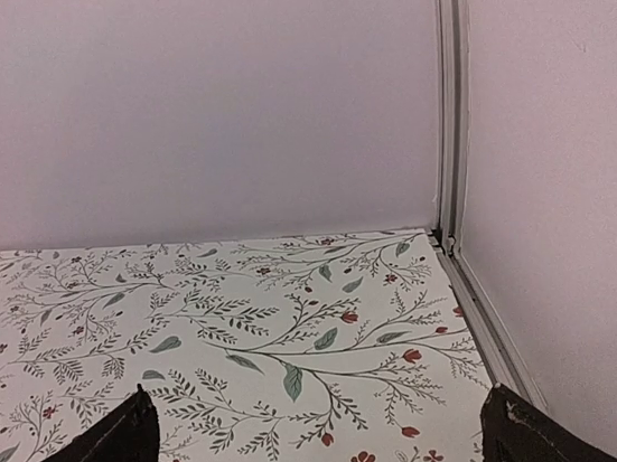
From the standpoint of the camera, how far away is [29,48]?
0.40 m

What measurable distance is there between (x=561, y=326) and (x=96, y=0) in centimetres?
61.1

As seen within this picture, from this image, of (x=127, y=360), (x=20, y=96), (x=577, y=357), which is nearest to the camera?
(x=577, y=357)

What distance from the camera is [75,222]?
52.1cm

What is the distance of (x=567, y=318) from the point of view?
0.778ft

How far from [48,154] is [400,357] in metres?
0.54

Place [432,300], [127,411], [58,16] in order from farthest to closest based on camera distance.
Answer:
[58,16] → [432,300] → [127,411]

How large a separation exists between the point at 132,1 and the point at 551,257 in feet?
1.73

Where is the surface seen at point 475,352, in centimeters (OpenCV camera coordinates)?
(13.8, 10.2, 28.6)

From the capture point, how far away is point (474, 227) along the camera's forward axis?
43.8 cm

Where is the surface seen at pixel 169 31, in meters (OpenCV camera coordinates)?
(-0.170, -0.241, 0.400)

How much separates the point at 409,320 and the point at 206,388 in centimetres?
18.7

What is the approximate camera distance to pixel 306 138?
0.46 metres

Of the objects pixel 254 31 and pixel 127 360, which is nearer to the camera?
pixel 127 360

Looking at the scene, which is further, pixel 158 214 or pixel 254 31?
pixel 158 214

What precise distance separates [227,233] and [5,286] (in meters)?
0.35

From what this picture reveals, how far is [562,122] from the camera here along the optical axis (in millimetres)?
229

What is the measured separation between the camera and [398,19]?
0.40 meters

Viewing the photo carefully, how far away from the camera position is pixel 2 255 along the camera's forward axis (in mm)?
527

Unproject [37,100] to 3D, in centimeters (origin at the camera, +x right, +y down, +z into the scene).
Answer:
(-39.3, -18.5, 43.3)

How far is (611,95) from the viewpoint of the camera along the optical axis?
0.17 metres

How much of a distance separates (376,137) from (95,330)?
0.40m

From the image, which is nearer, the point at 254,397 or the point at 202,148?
the point at 254,397
